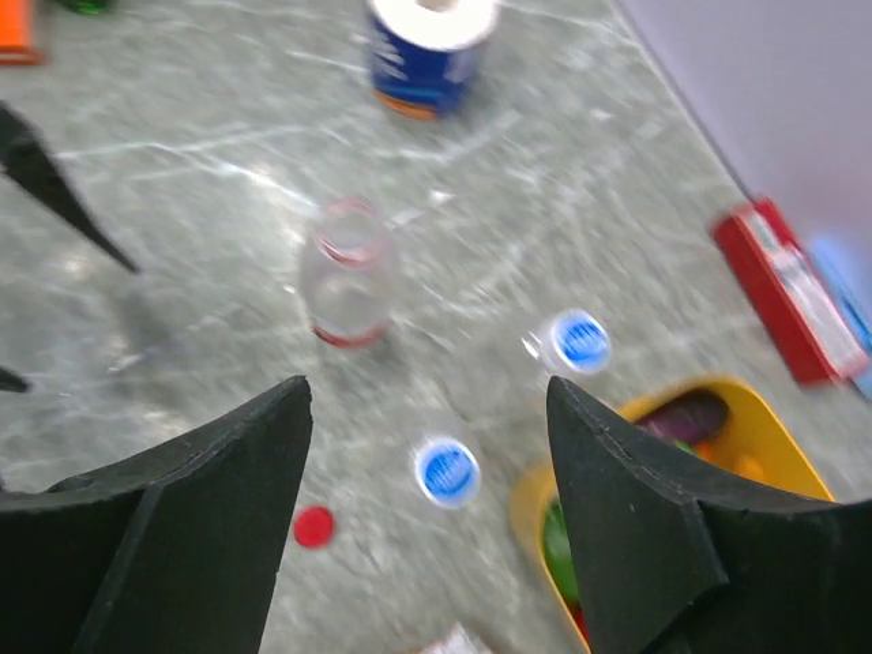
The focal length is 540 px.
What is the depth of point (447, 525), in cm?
44.8
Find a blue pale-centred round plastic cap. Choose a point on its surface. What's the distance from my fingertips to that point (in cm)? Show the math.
Where the fingertips would meet: pixel (426, 390), depth ≈ 14.9 cm
Blue pale-centred round plastic cap: pixel (447, 472), depth ≈ 25.1 cm
Ahead = object depth - fingertip depth = 25.1 - 14.9 = 10.2 cm
Right of the fingertips ≈ 0.6 cm
Down from the fingertips ≈ 5.1 cm
Straight-line distance = √(ahead² + right² + down²) = √(10.2² + 0.6² + 5.1²) = 11.4 cm
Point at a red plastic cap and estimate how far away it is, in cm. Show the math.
Position in the image: (312, 526)
Opposite edges: (314, 506), (314, 548)
Span in the image = 548 - 506 = 42 px
Real span ≈ 3.2 cm
Distance from the camera = focal length · real span / span in the image = 540 · 3.2 / 42 = 41.1 cm
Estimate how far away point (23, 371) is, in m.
0.414
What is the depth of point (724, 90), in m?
0.532
